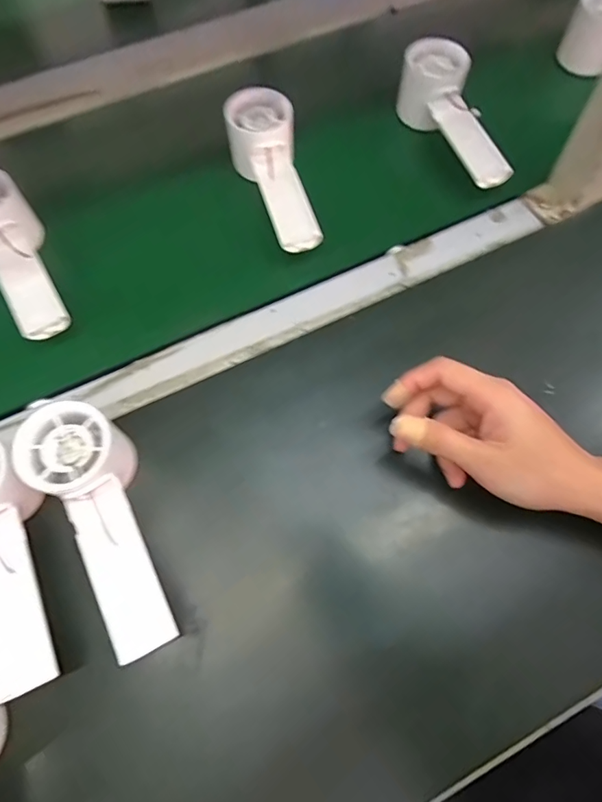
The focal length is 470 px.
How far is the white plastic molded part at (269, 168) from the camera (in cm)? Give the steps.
Edges: (252, 87), (292, 254)
Actual size ≈ 15.2 cm
Size in pixels = √((292 − 252)² + (254 − 87)²) = 172 px
Depth = focal length × actual size / size in pixels = 470 × 15.2 / 172 = 41.5 cm
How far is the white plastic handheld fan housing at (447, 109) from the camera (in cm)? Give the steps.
Edges: (427, 37), (485, 189)
Actual size ≈ 15.4 cm
Size in pixels = √((485 − 427)² + (189 − 37)²) = 163 px
Depth = focal length × actual size / size in pixels = 470 × 15.4 / 163 = 44.4 cm
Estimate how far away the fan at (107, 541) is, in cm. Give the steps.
Edges: (46, 403), (174, 640)
Actual size ≈ 17.2 cm
Size in pixels = √((174 − 46)² + (640 − 403)²) = 269 px
Depth = focal length × actual size / size in pixels = 470 × 17.2 / 269 = 30.1 cm
